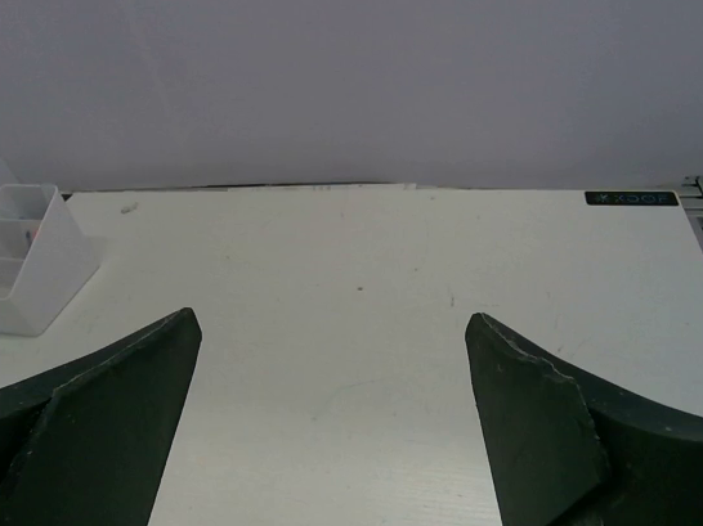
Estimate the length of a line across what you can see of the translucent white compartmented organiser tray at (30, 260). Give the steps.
Actual size ~ 19.8 cm
Edge pixels: (19, 185), (19, 333)
Apparent size = 333 - 185 = 148 px
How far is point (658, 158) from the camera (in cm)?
68.1
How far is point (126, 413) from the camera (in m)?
0.104
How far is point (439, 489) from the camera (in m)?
0.416
